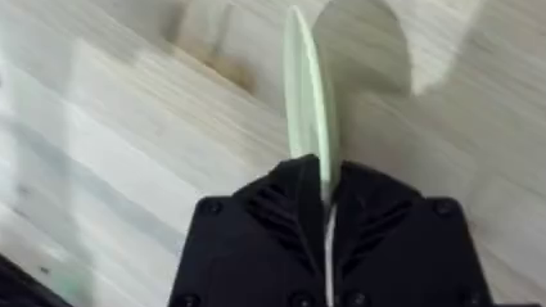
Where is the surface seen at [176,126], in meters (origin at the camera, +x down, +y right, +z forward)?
(-0.020, -0.069, 0.349)

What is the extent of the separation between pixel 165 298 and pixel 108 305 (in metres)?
0.067

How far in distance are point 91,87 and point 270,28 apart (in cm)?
15.7

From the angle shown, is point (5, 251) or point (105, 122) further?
point (5, 251)

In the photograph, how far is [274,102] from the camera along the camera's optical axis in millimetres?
310

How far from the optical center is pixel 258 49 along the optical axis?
299mm

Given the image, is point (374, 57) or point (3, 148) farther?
point (3, 148)

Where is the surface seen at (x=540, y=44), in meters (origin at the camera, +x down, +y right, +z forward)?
(-0.058, 0.141, 0.233)

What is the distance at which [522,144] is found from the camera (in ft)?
0.840

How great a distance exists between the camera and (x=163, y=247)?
1.305 feet

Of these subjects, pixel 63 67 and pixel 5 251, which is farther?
pixel 5 251

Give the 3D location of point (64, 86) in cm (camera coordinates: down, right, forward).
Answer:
(-5.2, -15.8, 37.8)

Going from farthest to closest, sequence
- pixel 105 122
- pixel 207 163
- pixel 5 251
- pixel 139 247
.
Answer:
pixel 5 251 > pixel 139 247 > pixel 105 122 > pixel 207 163

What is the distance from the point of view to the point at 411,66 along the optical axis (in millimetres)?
266

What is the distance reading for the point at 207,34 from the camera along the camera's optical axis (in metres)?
0.311

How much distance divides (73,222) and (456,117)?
33.3 cm

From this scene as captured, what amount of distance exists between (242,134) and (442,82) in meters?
0.139

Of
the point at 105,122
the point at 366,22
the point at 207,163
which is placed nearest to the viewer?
the point at 366,22

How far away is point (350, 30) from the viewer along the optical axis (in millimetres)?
272

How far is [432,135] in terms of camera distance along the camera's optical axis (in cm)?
27.5

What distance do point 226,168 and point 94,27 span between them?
0.138 metres

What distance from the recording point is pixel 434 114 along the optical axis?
0.270 meters

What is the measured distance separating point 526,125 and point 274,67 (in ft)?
0.507
